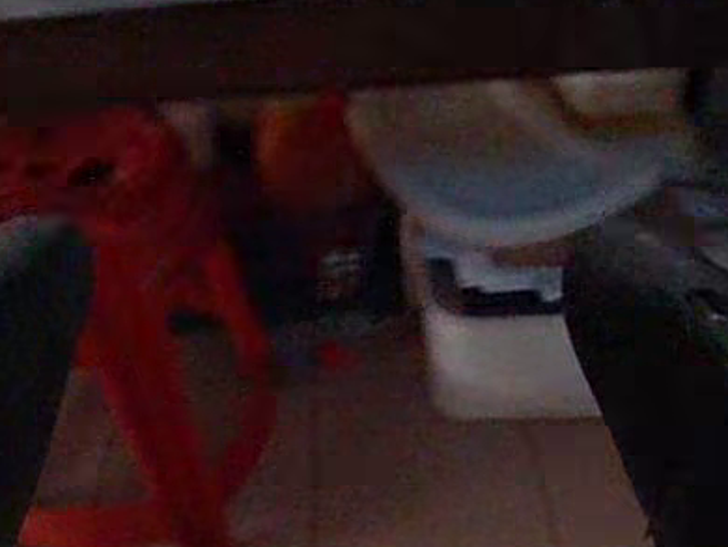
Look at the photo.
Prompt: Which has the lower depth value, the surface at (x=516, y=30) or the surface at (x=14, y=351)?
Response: The surface at (x=14, y=351).

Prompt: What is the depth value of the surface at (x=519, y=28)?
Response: 42.4 cm.

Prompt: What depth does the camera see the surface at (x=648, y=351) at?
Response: 8.6 cm.

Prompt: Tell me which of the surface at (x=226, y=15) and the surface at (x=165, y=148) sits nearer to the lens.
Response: The surface at (x=226, y=15).

